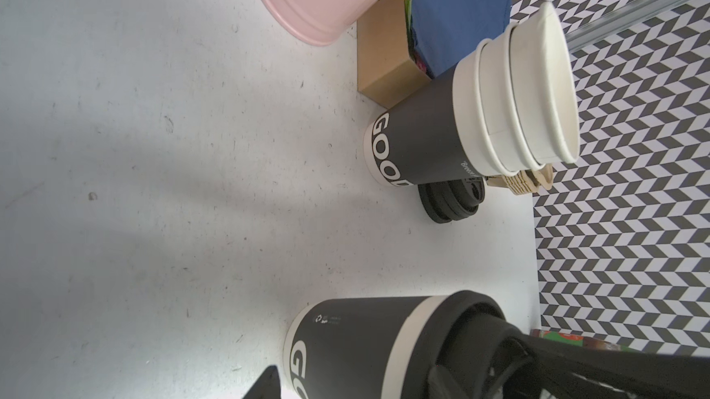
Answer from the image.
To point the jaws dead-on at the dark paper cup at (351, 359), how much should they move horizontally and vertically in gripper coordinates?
right: 4 millimeters, then down: 24 millimeters
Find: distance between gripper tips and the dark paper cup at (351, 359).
34 millimeters
